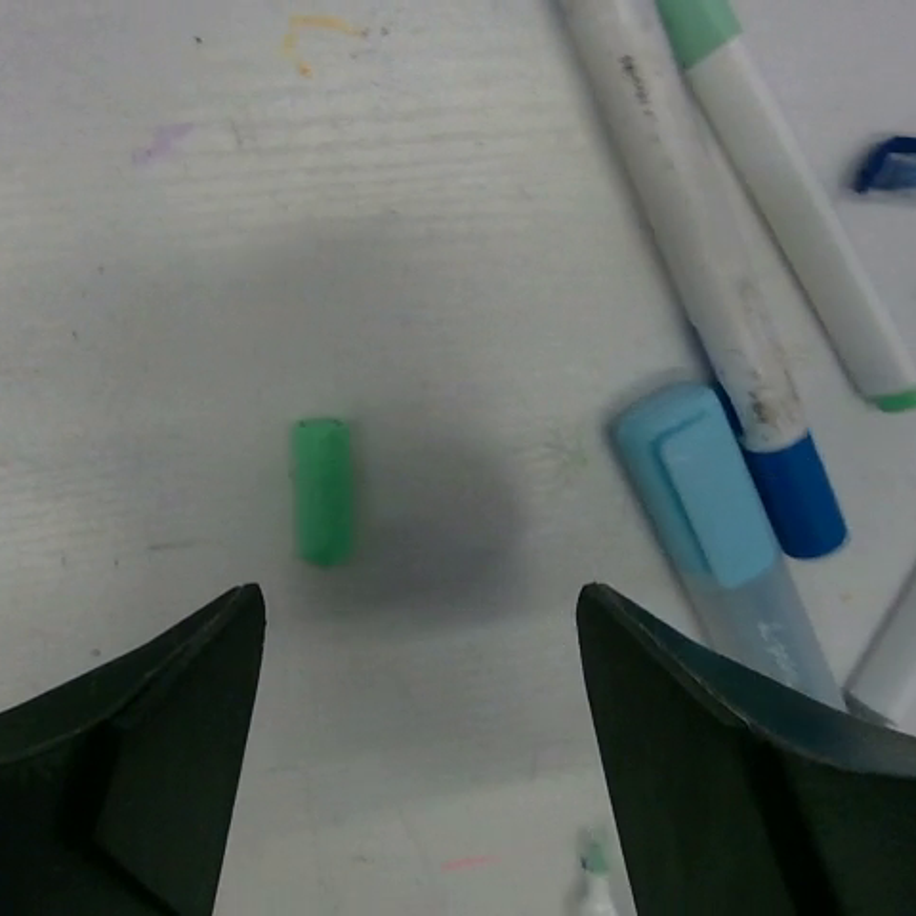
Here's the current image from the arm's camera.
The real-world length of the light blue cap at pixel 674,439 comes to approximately 4.7cm.
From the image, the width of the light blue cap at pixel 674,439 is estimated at 2.3cm.
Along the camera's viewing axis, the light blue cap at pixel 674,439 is 15.9cm out.
